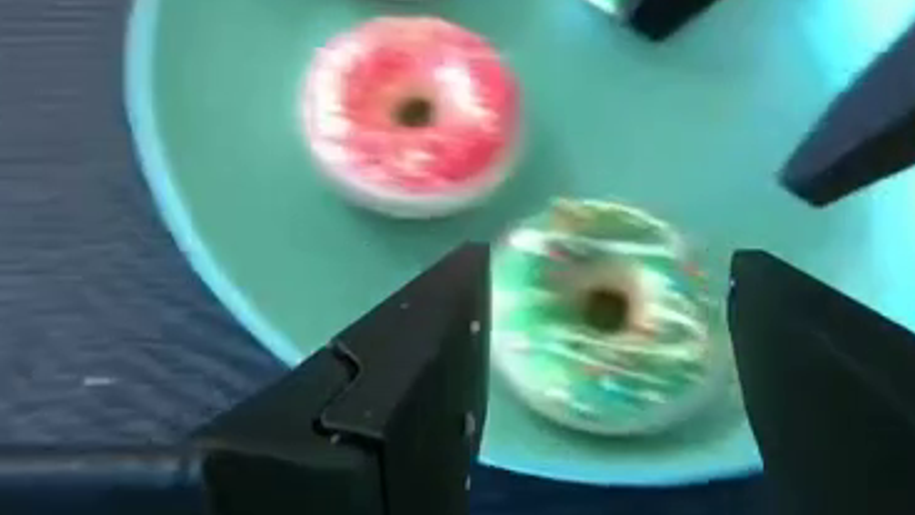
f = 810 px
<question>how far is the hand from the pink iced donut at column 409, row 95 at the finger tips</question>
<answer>Roughly 8.9 cm.</answer>
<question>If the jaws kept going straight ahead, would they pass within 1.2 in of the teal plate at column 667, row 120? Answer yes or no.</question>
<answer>Yes.</answer>
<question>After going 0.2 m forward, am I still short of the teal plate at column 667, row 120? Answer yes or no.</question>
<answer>No.</answer>
